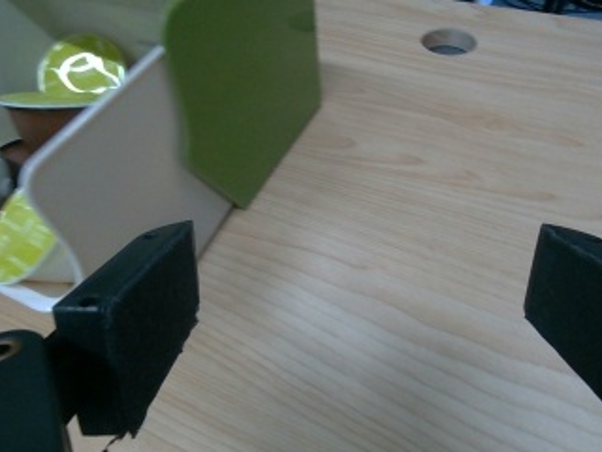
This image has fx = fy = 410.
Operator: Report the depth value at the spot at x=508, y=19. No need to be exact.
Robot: About 0.38 m.
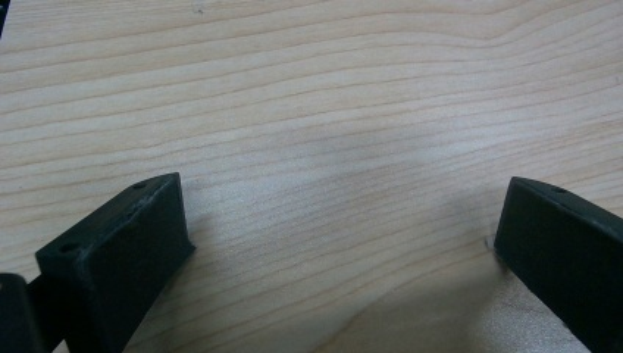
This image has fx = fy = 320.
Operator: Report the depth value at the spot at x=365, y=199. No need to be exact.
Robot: About 0.10 m.
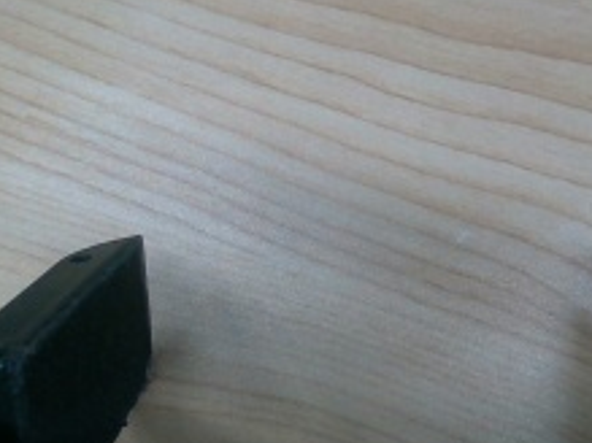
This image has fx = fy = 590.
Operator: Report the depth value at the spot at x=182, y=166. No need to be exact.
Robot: About 0.12 m.
